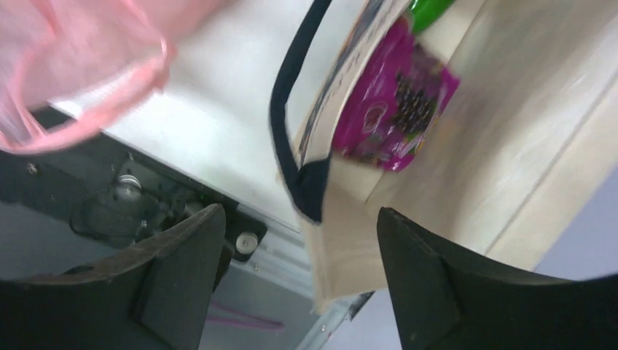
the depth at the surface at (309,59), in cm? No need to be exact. Looks like 38 cm.
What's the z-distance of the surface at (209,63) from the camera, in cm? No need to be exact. I'd say 36 cm.
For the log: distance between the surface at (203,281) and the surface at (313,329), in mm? Around 449 mm, point to point.
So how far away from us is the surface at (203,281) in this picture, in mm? Approximately 120 mm.
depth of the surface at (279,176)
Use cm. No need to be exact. Maybe 42 cm.
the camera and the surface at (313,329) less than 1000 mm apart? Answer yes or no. Yes.
